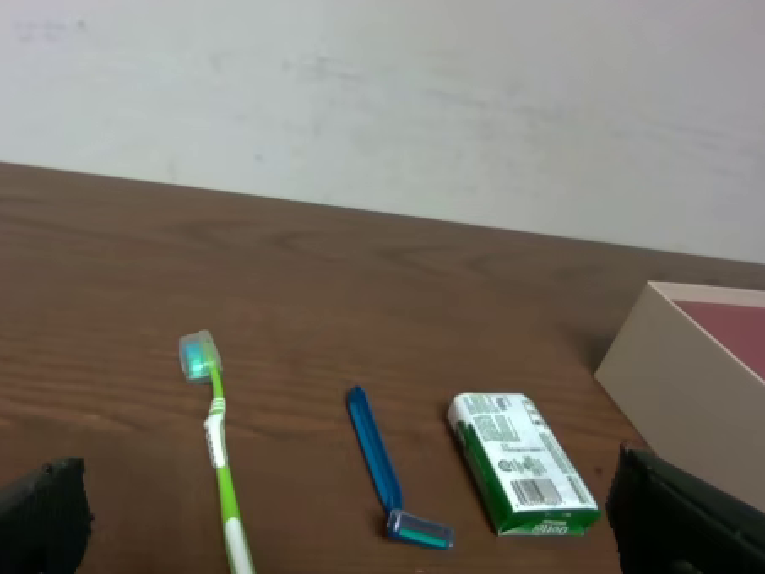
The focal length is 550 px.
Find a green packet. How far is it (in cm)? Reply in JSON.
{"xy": [534, 492], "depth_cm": 28.8}
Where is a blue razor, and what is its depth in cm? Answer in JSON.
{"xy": [414, 530], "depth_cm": 27.3}
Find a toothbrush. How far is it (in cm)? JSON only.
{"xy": [201, 362], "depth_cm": 34.5}
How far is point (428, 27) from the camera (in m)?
0.528
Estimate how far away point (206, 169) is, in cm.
58.4
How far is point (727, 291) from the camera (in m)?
0.423
